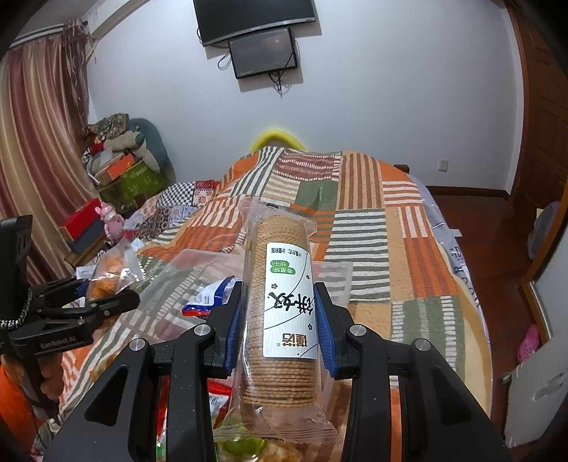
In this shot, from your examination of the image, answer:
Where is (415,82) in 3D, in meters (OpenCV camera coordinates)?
(0.880, -0.982, 0.935)

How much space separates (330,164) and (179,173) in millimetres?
1457

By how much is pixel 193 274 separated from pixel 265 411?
340mm

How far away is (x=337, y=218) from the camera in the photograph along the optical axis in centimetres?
50.3

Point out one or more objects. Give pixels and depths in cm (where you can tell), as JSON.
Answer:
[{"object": "bin", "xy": [199, 263]}, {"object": "biscuit sleeve", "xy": [280, 313], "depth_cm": 9.0}]

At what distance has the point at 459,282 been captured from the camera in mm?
229

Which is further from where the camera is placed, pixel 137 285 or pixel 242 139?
pixel 242 139

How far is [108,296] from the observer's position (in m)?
0.15

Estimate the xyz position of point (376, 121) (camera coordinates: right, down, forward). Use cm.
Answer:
(64.5, -74.6, 118.2)

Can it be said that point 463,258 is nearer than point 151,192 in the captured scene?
Yes

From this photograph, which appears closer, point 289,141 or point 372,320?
point 372,320

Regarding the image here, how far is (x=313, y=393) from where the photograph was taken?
0.239 ft

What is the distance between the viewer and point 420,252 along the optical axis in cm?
33.3

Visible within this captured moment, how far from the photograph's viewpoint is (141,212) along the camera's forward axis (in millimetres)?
1062

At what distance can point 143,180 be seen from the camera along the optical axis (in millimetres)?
1386

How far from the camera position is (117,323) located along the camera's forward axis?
11.18 inches

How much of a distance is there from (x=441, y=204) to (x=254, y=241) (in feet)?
5.66

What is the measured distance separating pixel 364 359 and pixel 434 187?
5.961 ft
